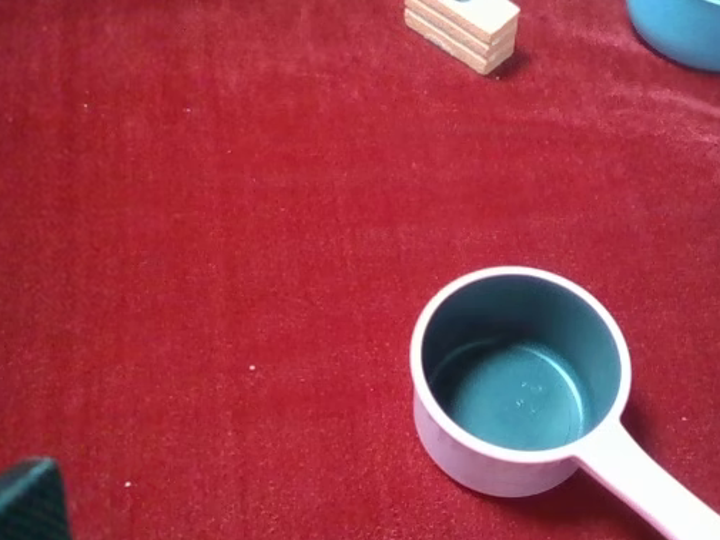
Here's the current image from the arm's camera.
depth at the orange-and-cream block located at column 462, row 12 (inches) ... 19.2
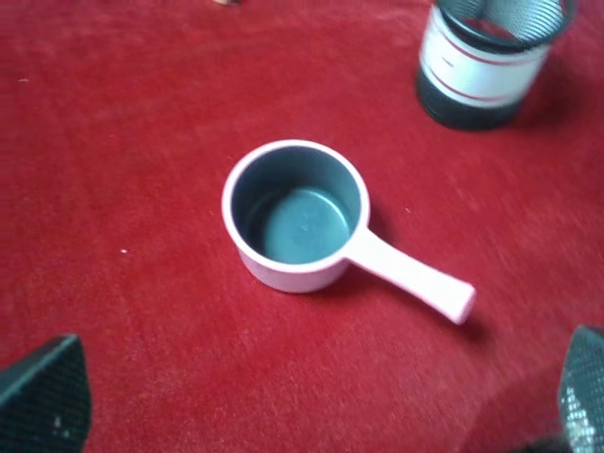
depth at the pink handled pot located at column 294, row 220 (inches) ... 15.5
